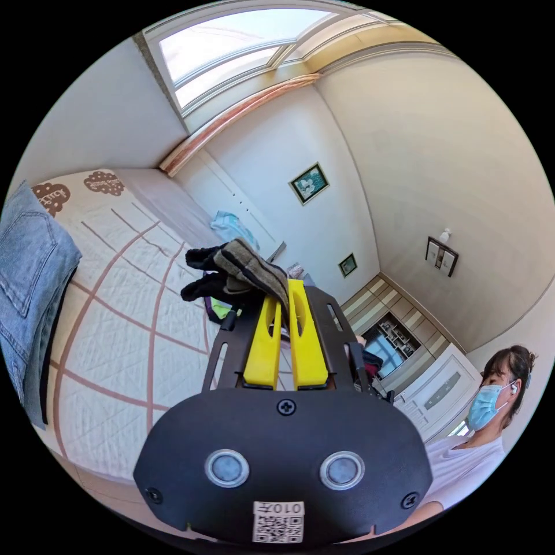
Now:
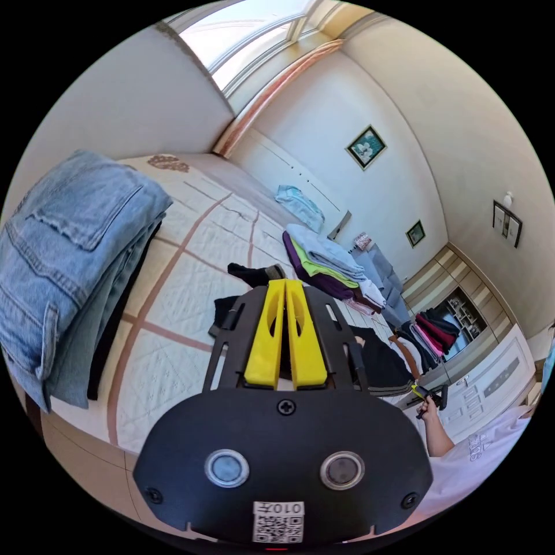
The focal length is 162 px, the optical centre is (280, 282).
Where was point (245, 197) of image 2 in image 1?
[174, 226]
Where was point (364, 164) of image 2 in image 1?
[304, 199]
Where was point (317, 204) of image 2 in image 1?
[253, 234]
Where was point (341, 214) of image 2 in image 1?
[276, 245]
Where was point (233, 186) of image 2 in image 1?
[165, 212]
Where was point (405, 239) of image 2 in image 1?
[337, 270]
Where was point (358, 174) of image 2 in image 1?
[297, 208]
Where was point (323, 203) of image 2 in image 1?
[259, 233]
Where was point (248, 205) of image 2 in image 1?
[173, 236]
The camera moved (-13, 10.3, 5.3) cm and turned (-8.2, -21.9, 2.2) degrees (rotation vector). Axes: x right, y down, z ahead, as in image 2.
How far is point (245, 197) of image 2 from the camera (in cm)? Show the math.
In image 1: (174, 226)
Lens distortion: too large to triangulate
Estimated depth ≈ 124.8 cm
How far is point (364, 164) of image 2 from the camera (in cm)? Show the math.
In image 1: (304, 199)
Lens distortion: too large to triangulate
Estimated depth ≈ 244.2 cm
